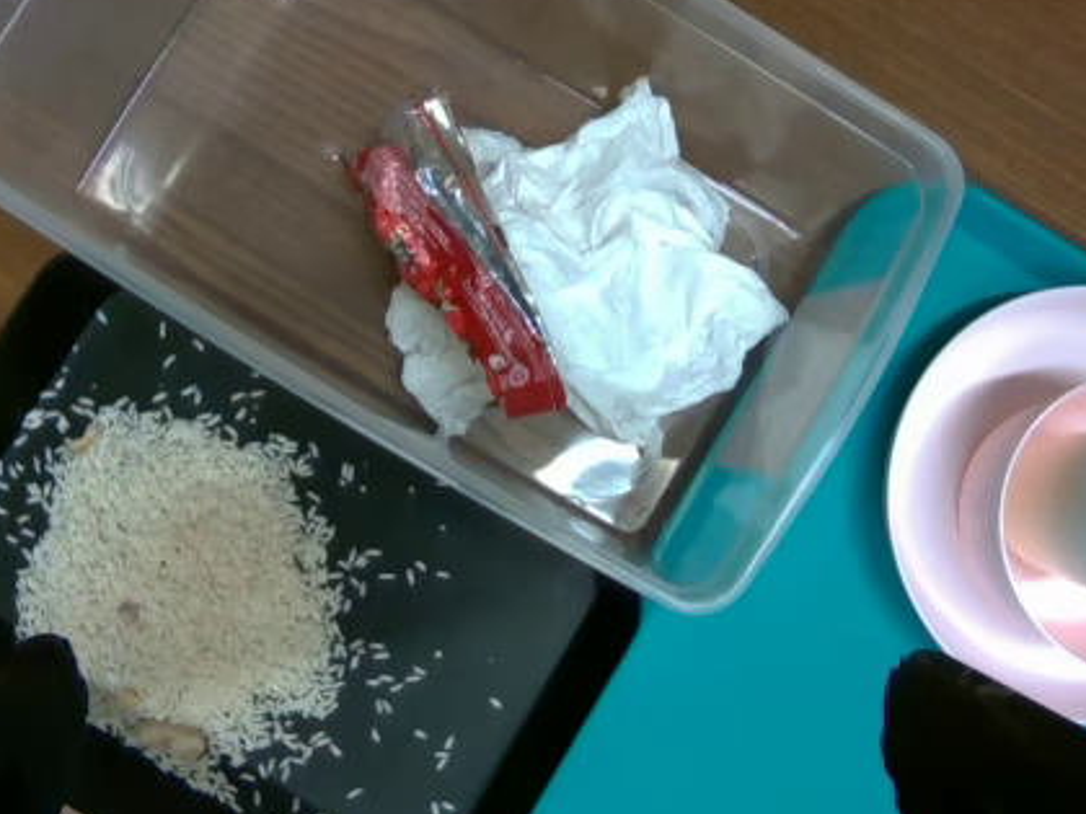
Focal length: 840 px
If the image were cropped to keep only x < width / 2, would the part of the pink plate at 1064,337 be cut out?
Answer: yes
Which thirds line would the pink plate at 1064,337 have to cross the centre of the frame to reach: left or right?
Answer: left
